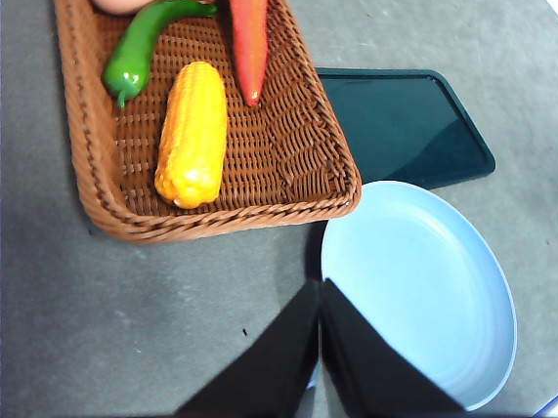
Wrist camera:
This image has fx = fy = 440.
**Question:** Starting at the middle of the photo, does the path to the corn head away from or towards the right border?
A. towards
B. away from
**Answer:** B

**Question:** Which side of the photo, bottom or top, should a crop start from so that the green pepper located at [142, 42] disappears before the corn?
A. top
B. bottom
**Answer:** A

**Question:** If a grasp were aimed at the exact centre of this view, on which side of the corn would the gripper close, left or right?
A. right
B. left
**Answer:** A

